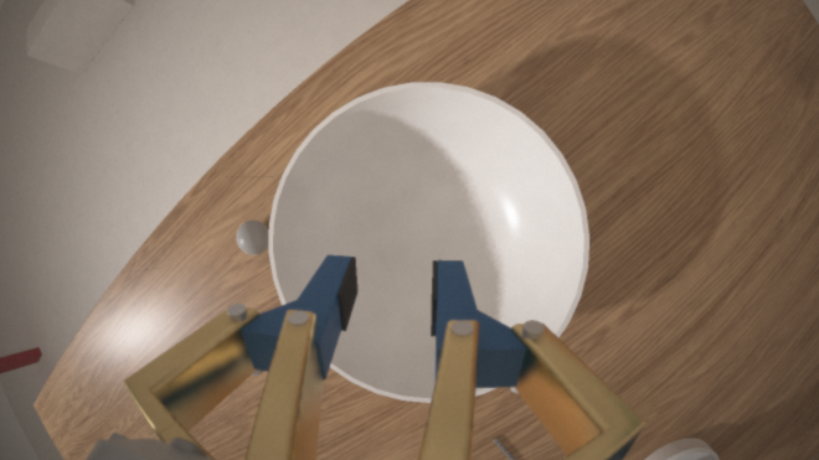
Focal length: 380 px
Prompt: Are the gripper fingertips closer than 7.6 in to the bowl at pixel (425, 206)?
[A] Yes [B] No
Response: [A]

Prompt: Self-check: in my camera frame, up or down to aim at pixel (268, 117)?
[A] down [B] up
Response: [B]

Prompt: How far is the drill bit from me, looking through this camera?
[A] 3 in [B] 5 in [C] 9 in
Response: [C]

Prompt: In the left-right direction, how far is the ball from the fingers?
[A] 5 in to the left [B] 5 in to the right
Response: [A]

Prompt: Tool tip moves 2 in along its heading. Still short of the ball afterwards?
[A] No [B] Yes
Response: [B]

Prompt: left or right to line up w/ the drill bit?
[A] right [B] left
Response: [A]

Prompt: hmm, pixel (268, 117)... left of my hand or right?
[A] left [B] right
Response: [A]

